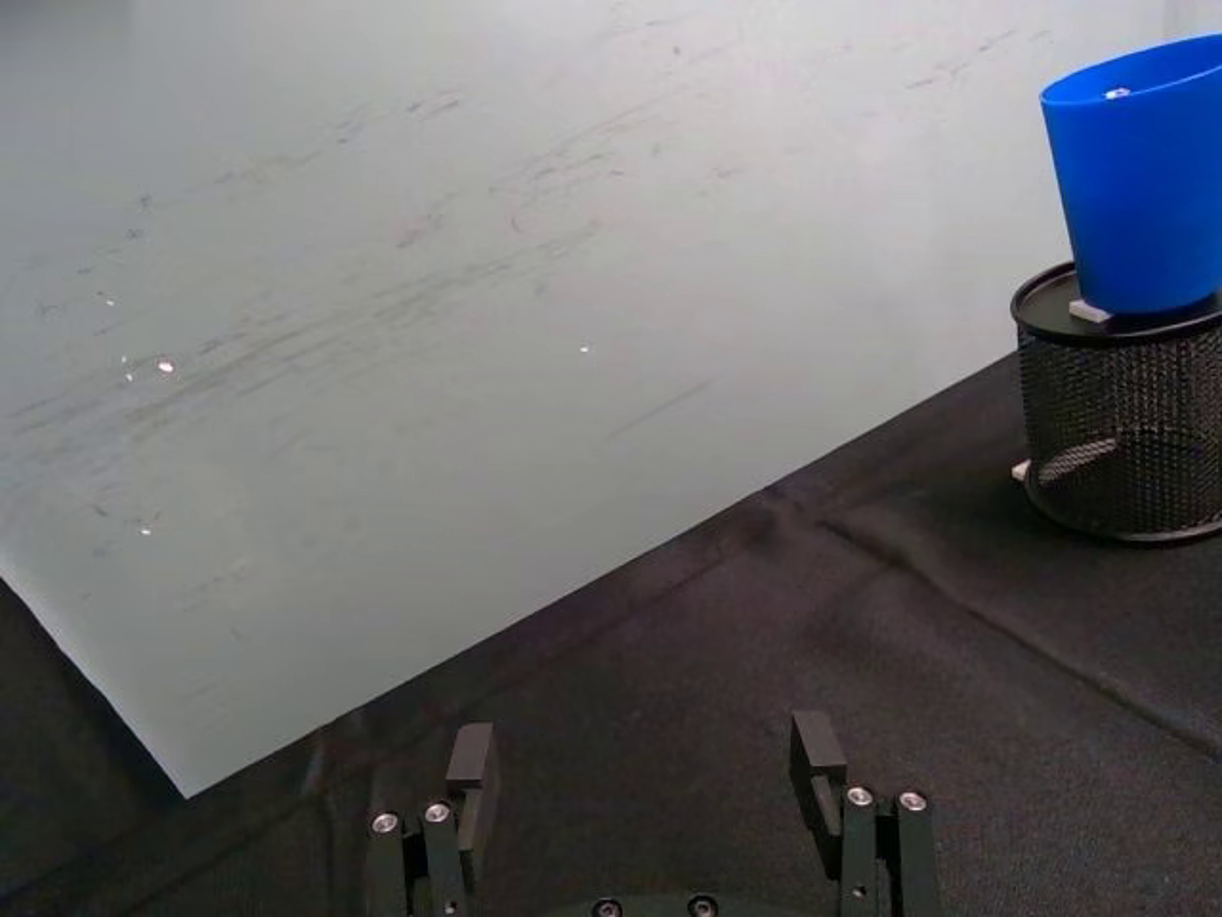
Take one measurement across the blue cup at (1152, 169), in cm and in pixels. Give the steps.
True span ≈ 9.3 cm
Edges: (1128, 56), (1181, 306)
Apparent span = sqrt((1181 - 1128)^2 + (306 - 56)^2) = 256 px
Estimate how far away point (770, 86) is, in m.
0.693
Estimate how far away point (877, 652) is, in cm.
31.0
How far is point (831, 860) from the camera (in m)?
0.139
